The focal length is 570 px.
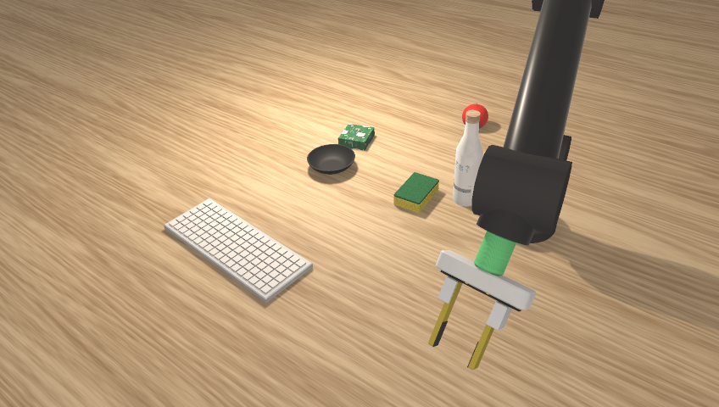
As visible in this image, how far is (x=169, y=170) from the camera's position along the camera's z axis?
150.7 cm

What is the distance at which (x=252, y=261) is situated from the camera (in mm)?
1194

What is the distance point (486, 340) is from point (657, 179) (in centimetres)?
83.8

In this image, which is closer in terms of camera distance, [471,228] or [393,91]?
[471,228]

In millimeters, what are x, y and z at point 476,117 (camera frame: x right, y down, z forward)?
(249, -183, 1206)

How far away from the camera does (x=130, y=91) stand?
187.8 cm

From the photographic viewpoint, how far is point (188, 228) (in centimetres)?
129.0

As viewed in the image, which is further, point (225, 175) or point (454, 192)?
point (225, 175)

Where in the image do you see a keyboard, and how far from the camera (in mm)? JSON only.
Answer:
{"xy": [239, 249], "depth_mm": 1225}

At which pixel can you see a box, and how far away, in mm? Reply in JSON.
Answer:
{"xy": [356, 136], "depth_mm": 1546}

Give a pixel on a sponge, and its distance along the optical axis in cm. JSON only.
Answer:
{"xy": [416, 192], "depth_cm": 133.3}

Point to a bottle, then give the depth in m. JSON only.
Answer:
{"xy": [467, 160], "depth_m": 1.256}

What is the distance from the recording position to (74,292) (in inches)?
45.97

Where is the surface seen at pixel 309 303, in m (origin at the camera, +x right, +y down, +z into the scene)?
(-0.098, 0.198, 1.117)

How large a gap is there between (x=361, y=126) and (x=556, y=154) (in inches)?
33.24

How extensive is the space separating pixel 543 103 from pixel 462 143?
0.43 meters

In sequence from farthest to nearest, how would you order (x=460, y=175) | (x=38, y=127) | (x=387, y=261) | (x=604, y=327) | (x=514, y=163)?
(x=38, y=127) → (x=460, y=175) → (x=387, y=261) → (x=604, y=327) → (x=514, y=163)

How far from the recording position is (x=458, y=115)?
1667 millimetres

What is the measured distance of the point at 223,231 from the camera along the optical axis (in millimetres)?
1273

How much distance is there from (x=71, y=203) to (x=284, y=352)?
0.74 metres

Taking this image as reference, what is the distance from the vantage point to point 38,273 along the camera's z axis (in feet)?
3.99
